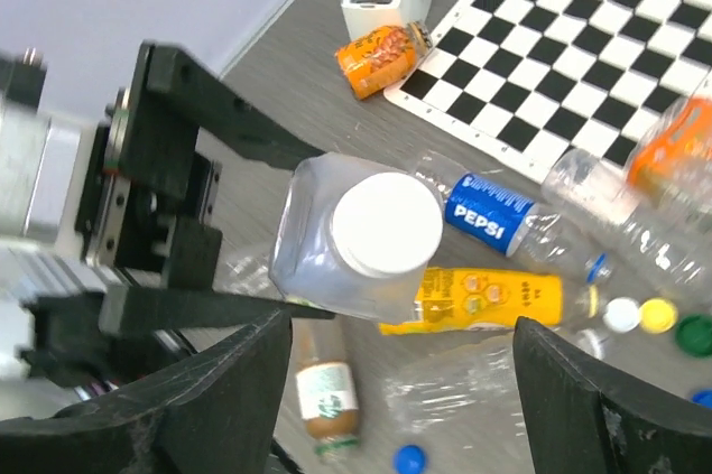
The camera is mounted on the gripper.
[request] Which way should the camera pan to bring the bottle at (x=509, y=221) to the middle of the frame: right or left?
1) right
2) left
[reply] 1) right
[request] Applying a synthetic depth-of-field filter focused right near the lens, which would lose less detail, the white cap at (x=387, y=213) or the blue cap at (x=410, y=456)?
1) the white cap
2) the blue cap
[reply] 1) the white cap
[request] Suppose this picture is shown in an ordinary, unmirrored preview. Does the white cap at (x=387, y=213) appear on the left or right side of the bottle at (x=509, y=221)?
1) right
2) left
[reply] 2) left
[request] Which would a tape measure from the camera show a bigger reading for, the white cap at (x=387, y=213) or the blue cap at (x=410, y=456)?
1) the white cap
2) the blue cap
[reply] 2) the blue cap
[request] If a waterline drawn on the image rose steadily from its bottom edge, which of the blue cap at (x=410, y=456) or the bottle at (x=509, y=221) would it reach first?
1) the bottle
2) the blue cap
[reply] 2) the blue cap
